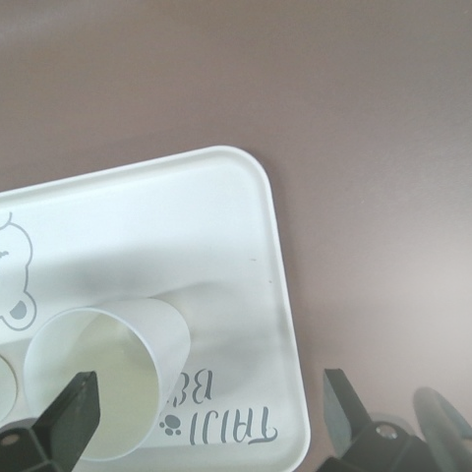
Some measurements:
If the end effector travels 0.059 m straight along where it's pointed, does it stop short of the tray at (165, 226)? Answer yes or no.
yes
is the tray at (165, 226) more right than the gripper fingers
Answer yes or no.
no
